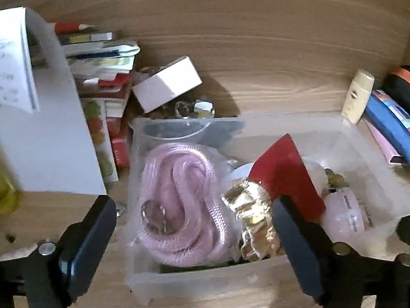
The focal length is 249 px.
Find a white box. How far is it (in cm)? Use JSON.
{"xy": [166, 83], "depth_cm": 26.1}
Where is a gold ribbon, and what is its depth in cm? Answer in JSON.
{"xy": [255, 213], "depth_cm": 14.6}
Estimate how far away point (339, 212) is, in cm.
18.2
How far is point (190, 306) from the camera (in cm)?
17.4
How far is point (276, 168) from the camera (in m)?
0.16
